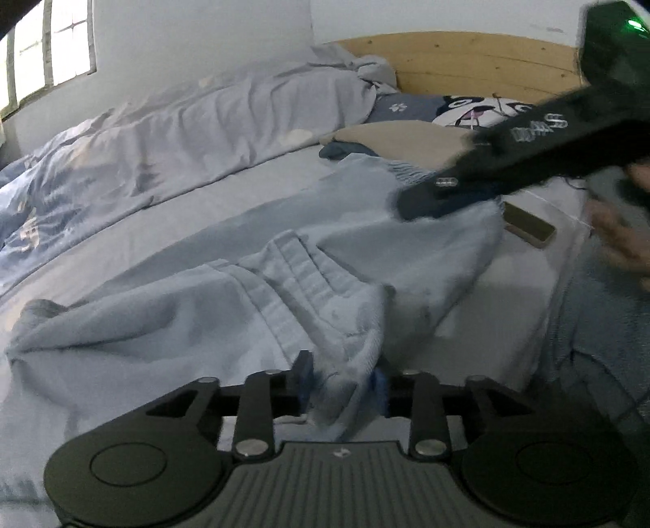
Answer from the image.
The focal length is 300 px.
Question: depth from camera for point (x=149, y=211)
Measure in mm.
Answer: 500 millimetres

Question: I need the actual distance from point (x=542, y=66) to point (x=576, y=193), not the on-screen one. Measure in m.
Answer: 0.55 metres

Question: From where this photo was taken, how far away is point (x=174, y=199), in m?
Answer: 0.54 metres

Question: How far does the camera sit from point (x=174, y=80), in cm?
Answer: 93 centimetres

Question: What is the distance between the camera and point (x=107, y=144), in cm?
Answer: 61 centimetres

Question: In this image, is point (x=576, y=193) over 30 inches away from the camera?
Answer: no

